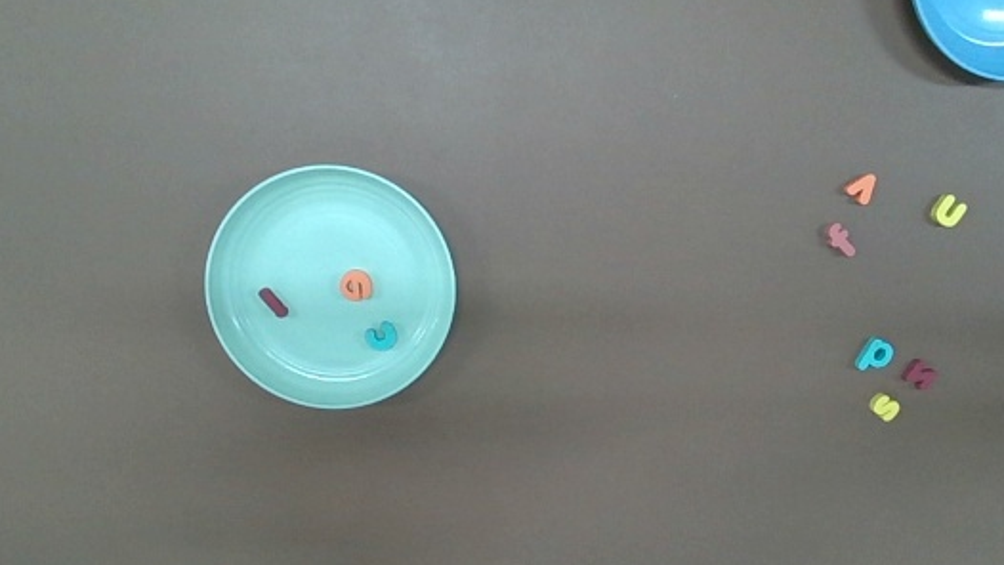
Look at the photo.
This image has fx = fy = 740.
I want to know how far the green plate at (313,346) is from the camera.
62.0 cm
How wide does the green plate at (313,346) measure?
19.8 cm
